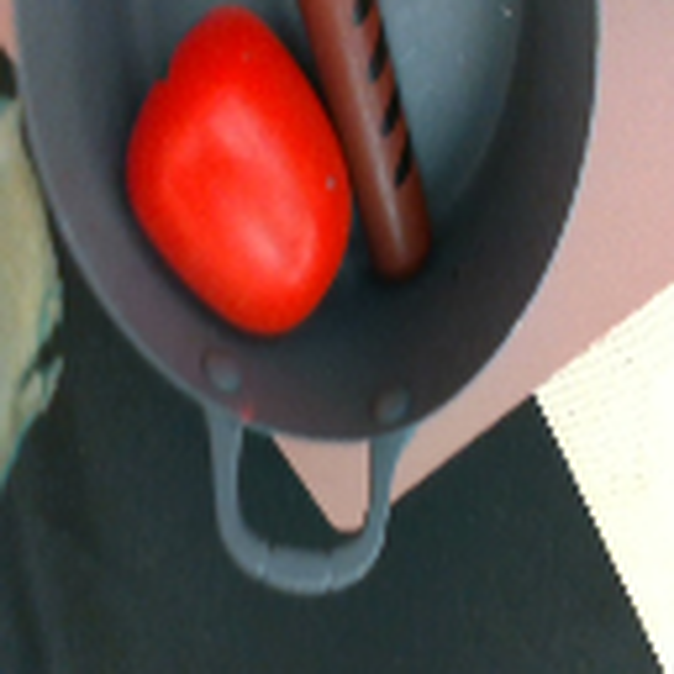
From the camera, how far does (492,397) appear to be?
25.9 cm

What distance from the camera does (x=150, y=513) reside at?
279 mm

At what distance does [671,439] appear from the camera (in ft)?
0.93

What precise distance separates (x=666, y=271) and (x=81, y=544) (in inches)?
9.99

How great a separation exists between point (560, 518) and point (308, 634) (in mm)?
127

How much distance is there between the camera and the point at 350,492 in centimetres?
26.1

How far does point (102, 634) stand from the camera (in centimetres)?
30.3

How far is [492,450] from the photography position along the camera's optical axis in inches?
11.00

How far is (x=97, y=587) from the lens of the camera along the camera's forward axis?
293 mm

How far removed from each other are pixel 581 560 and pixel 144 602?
0.21 meters

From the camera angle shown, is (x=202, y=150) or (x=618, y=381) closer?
(x=202, y=150)

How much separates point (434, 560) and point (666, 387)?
0.380 ft

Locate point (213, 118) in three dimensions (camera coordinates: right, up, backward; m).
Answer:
(-0.032, 0.044, -0.167)

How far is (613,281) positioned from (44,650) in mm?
279

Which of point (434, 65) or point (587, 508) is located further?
point (587, 508)

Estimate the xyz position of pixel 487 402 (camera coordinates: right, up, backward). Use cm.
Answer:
(6.1, -1.8, -25.9)

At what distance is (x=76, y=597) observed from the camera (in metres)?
0.29

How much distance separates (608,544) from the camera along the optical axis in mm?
306

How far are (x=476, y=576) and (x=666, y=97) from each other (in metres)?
0.18

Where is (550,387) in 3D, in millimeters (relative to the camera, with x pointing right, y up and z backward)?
(89, -14, -267)
